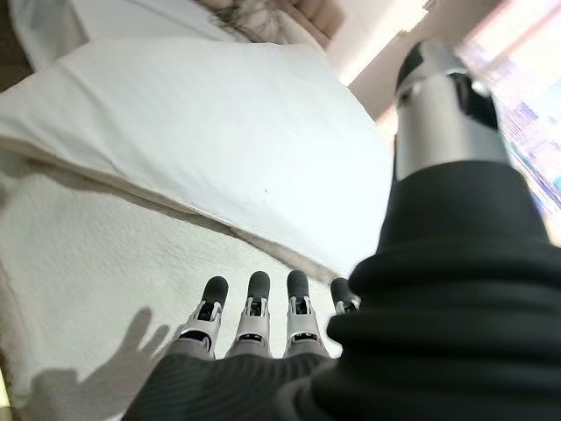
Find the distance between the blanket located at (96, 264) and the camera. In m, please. 0.307m
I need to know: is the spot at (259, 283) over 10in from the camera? nope
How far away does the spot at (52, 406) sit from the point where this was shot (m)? 0.234m
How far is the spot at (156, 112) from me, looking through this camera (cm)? 37.7cm
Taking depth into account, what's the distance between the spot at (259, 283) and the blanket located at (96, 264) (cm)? 24.9cm
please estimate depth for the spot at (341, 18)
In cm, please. 181.5cm
